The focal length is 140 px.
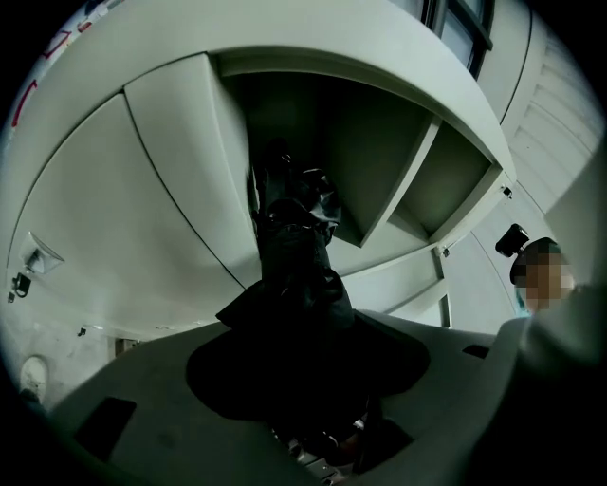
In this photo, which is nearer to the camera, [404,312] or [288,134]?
[404,312]

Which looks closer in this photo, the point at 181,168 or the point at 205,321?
the point at 181,168

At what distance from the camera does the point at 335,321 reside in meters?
0.088

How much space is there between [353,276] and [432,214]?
285mm

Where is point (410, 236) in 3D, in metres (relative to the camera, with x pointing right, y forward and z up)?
(0.272, 0.325, 0.015)

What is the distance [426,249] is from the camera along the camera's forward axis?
0.977 ft

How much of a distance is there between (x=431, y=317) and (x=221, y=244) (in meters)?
0.432

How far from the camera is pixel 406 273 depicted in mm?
279

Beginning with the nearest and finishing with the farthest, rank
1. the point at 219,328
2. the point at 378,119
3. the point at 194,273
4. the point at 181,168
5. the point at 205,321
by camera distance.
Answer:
the point at 181,168 < the point at 219,328 < the point at 194,273 < the point at 378,119 < the point at 205,321

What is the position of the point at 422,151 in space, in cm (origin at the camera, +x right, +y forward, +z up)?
(14.2, 12.7, 11.1)

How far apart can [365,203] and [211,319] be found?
378mm

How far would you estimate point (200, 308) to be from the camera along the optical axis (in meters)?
0.176

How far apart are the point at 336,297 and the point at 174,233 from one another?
11.3 centimetres

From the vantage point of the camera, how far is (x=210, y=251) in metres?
0.094

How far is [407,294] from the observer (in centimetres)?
26.4

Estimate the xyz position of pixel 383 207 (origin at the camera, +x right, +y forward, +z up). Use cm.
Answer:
(12.5, 21.0, 5.6)

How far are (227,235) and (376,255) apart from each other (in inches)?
10.96

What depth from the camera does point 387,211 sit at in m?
0.209

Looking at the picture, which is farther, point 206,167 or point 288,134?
point 288,134

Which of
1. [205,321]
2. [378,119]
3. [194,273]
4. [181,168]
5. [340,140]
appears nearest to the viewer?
[181,168]

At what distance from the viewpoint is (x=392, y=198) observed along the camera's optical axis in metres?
0.189

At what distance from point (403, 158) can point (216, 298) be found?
0.306 m

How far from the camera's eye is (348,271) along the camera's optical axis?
0.839ft
